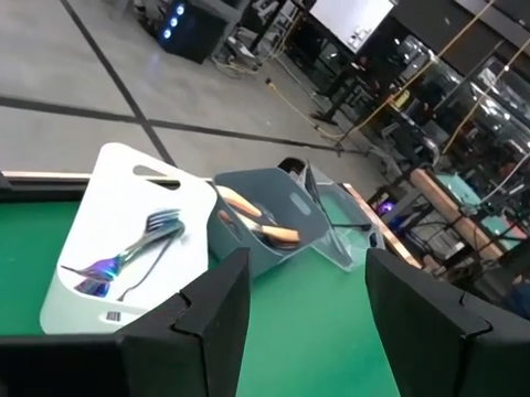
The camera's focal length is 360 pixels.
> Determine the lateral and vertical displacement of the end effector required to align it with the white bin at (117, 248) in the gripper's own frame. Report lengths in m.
left 0.172, down 0.112
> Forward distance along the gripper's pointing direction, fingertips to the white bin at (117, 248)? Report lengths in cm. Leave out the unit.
22.7
